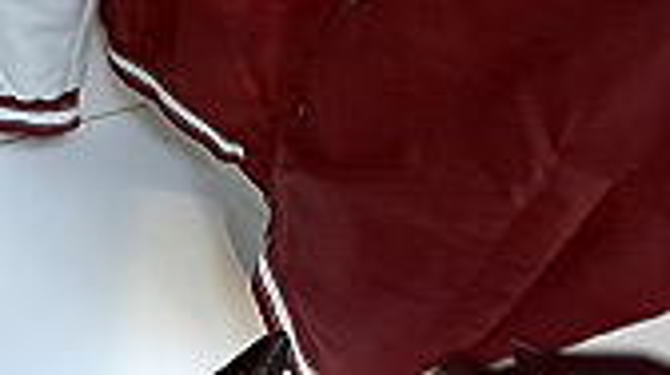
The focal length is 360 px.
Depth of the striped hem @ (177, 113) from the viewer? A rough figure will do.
38 centimetres.

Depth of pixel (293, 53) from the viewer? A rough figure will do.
30 centimetres.

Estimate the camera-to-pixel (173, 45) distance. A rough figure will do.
36 centimetres.

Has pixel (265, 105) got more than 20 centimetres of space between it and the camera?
Yes.

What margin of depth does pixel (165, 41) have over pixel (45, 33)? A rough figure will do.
8 centimetres.

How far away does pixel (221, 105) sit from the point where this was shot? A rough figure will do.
35 centimetres.

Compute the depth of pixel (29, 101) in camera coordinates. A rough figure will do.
32 centimetres.

